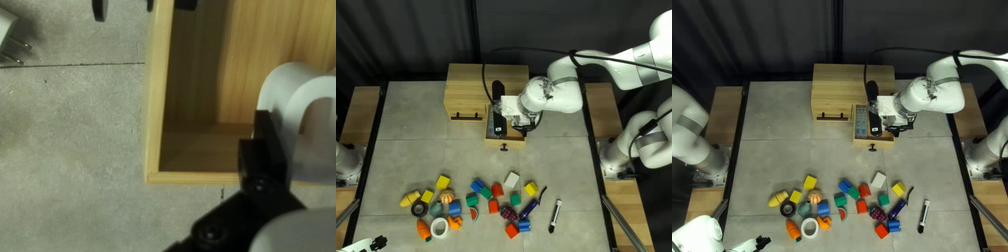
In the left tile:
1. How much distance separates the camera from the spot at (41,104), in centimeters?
Around 29.0 cm.
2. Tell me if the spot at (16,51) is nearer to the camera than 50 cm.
Yes
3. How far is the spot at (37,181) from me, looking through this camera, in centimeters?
Estimated at 31.5 cm.
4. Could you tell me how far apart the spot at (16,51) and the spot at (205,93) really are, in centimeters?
Around 14.6 cm.
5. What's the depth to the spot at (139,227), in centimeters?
34.9 cm from the camera.
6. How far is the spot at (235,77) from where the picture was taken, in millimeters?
It's roughly 213 mm from the lens.
